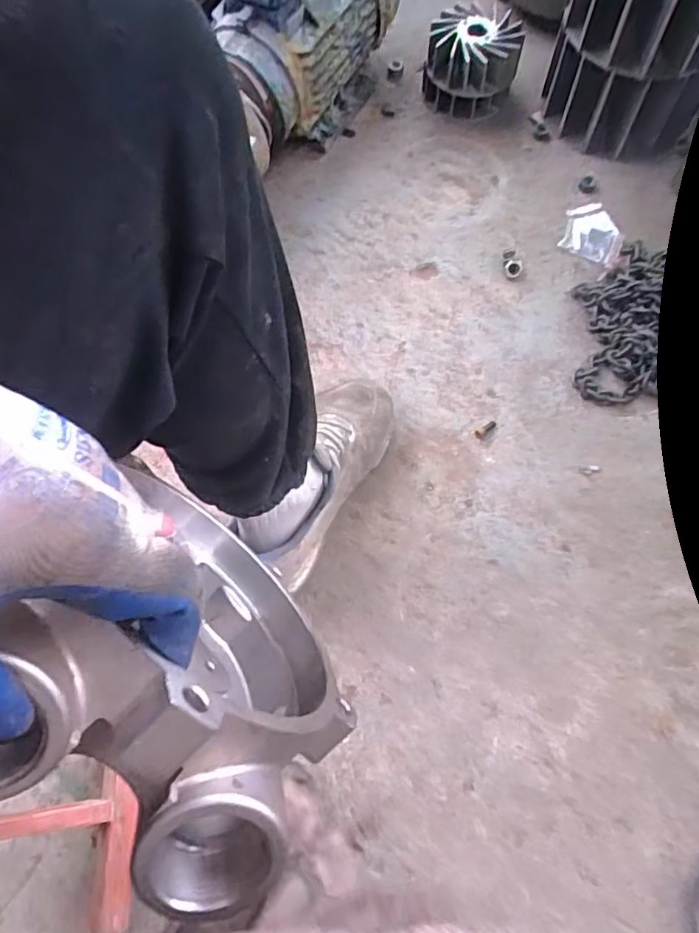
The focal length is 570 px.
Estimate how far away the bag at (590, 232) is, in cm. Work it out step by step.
Endpoints: (566, 223), (622, 242)
Physical size: about 8.9 cm
Size in pixels = sqrt((622 - 566)^2 + (242 - 223)^2) = 59 px
Depth = focal length * physical size / size in pixels = 570 * 8.9 / 59 = 86.0 cm
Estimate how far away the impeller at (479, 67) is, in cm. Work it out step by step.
Endpoints: (473, 3), (473, 118)
Physical size: about 18.0 cm
Size in pixels = 118 - 3 = 115 px
Depth = focal length * physical size / size in pixels = 570 * 18.0 / 115 = 89.2 cm
